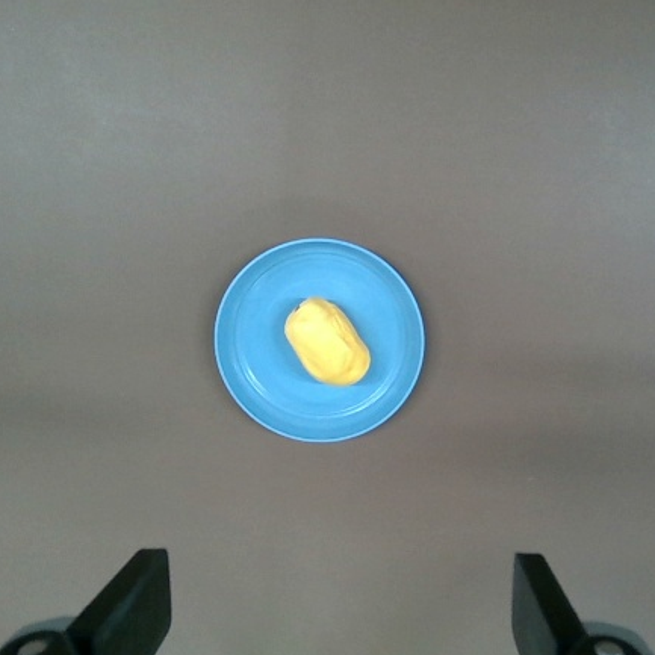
Is the plate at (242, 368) on the gripper's right or left side?
Left.
Is the potato on the gripper's right or left side?
Left.
How far vertically does the potato sit from the gripper's forward line, in the gripper's own frame, in m?
Up: 0.028 metres.
Would the plate remain out ahead of the end effector after it moves 0.2 metres forward? Yes or no?
Yes.
How far ahead of the fingertips is the potato, measured along the gripper's pointing direction, in m?
0.370 metres.
